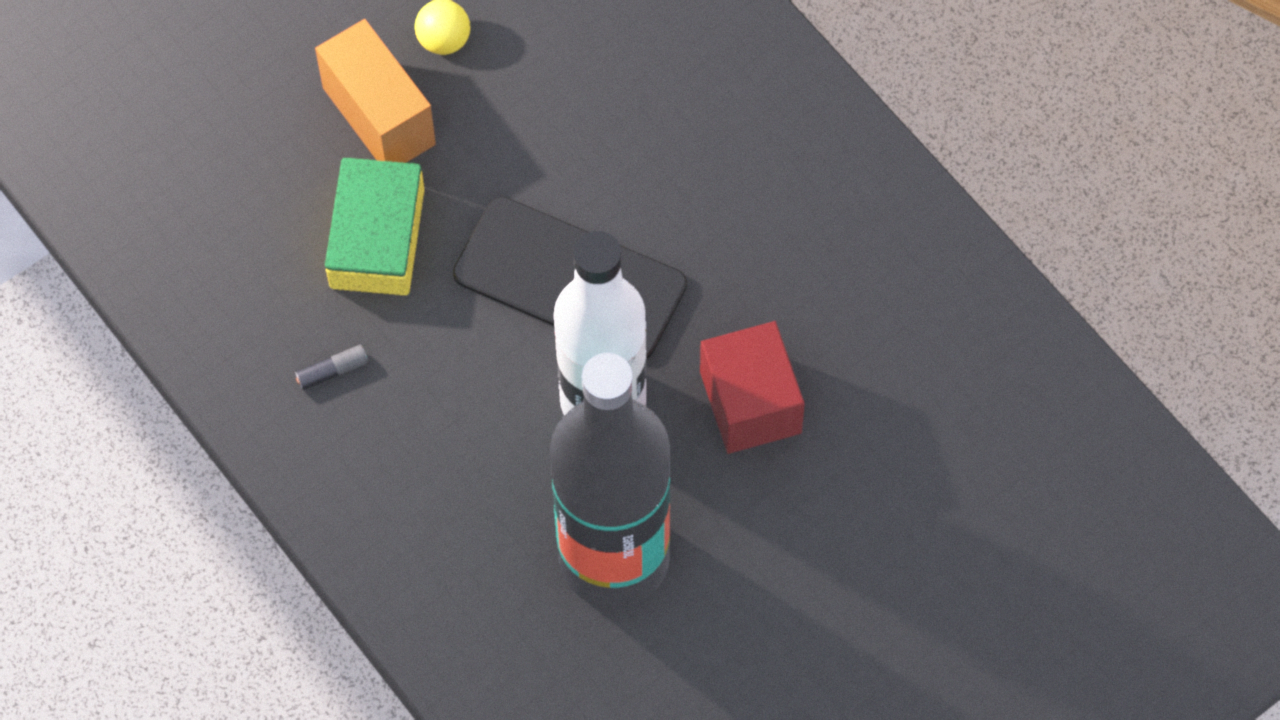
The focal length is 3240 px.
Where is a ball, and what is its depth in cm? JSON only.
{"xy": [442, 27], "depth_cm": 235.3}
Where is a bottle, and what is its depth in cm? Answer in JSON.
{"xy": [598, 318], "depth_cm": 210.8}
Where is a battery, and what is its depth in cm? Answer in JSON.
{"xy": [331, 367], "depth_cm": 226.7}
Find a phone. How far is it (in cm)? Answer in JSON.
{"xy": [540, 265], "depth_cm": 230.5}
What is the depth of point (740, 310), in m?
2.299
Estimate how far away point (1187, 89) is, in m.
3.210
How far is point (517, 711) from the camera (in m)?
2.176
